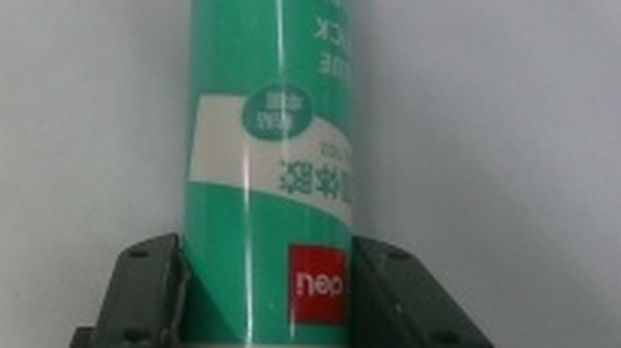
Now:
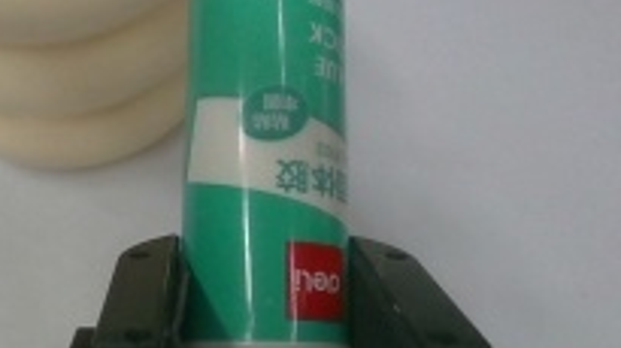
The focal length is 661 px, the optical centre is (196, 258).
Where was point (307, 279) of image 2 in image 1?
moved
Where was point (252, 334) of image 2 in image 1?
moved
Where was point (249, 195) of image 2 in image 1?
moved
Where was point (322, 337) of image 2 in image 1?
moved
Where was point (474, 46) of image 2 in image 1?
out of view
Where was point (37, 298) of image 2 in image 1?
out of view
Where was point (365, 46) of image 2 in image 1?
out of view
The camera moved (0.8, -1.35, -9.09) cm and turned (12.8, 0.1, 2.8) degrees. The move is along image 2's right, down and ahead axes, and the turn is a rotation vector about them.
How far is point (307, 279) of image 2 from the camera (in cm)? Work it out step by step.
Match in image 1: it moved, so can't triangulate
Depth by eye ≈ 8.8 cm
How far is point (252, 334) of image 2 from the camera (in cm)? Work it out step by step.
Match in image 1: it moved, so can't triangulate
Depth by eye ≈ 8.7 cm
